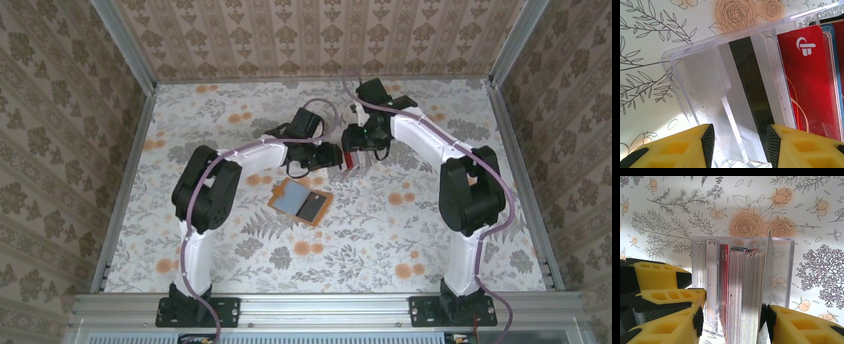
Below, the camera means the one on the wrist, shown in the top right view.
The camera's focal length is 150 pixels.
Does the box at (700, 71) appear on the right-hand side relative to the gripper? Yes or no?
No.

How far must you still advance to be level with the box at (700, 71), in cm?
2.0 centimetres.

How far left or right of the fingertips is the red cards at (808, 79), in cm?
Right 3.8 centimetres.

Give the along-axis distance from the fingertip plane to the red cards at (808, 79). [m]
0.008 metres.

